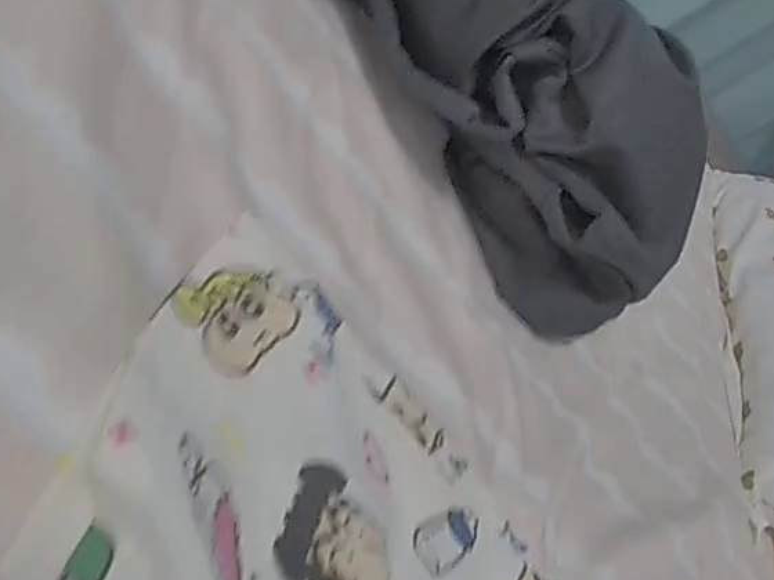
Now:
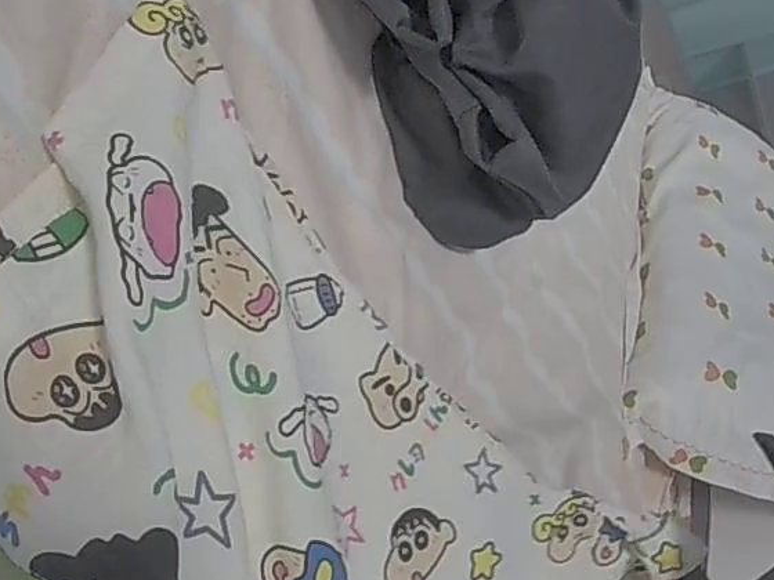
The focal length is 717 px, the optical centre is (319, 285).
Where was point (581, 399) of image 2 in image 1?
[701, 483]
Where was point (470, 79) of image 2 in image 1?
[546, 163]
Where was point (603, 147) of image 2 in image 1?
[684, 214]
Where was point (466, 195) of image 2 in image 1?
[557, 281]
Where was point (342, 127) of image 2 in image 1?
[429, 229]
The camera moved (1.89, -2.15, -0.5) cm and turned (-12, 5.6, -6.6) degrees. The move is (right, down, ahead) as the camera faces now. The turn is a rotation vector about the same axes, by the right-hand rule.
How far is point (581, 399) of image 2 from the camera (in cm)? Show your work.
Same point in image 1: (701, 483)
Lens distortion: too large to triangulate
Depth ≈ 60.4 cm
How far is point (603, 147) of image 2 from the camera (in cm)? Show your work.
Same point in image 1: (684, 214)
Lens distortion: too large to triangulate
Depth ≈ 41.9 cm
